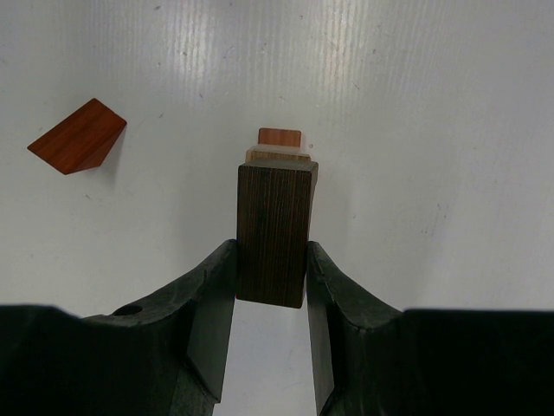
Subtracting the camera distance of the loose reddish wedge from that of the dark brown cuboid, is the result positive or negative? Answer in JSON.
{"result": "negative"}
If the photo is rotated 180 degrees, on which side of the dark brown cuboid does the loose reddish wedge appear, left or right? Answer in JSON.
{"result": "right"}
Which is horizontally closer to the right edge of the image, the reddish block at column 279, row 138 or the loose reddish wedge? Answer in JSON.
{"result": "the reddish block"}
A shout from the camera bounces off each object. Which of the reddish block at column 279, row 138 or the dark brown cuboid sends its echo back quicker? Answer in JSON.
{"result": "the dark brown cuboid"}
